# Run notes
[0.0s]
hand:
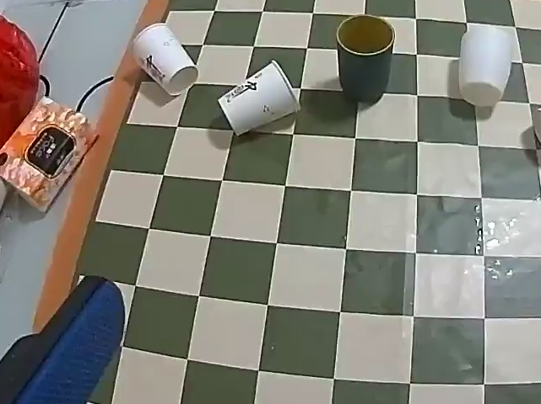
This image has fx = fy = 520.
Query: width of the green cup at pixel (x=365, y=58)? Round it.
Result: Probably around 7cm.
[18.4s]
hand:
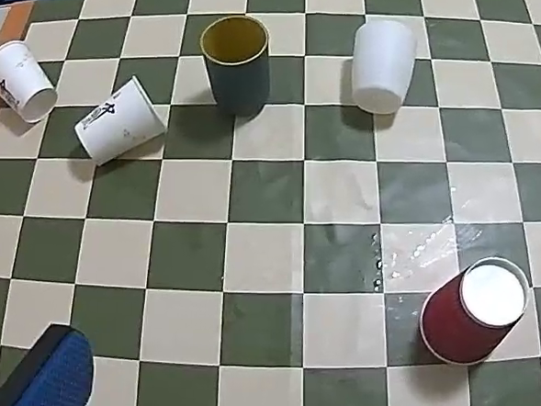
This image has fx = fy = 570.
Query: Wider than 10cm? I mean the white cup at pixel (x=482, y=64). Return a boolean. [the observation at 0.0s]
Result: False
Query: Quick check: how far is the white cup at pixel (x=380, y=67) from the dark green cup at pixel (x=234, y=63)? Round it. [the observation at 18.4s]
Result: Roughly 17cm in a straight line.
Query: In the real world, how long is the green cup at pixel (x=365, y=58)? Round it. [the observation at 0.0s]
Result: Best guess, 12cm.
